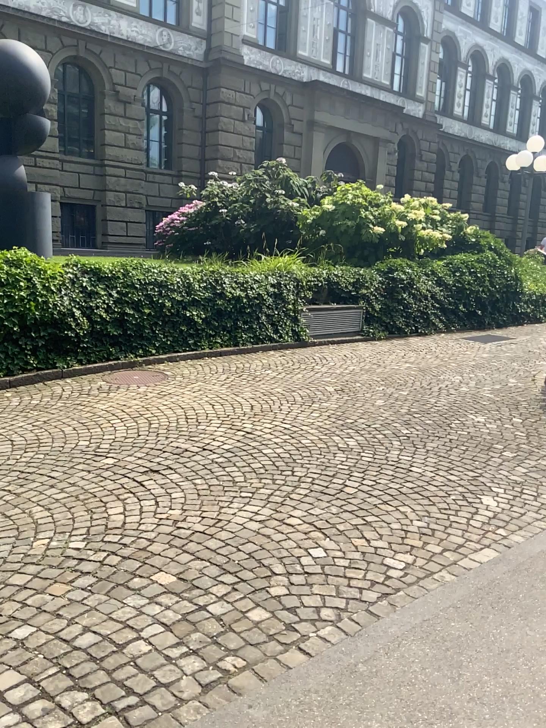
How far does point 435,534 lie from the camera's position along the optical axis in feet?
11.2

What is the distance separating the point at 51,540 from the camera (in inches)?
125

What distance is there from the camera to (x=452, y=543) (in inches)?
131

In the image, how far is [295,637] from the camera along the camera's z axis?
237 centimetres

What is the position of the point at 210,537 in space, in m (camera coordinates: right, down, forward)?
(-0.33, 0.96, 3.20)

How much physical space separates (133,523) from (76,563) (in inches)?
20.7

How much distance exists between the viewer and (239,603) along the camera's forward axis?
8.47 feet

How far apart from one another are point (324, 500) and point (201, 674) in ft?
5.92

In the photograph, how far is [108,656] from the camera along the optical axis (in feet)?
7.15

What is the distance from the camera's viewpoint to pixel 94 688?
79.1 inches

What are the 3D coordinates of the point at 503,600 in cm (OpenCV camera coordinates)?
(105, 111, 274)

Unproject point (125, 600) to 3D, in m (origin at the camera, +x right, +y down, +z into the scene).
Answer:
(-0.62, 1.03, 2.56)

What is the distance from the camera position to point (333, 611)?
257 centimetres

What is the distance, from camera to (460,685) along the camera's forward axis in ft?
6.97

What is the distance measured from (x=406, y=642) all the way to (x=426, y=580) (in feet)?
1.88
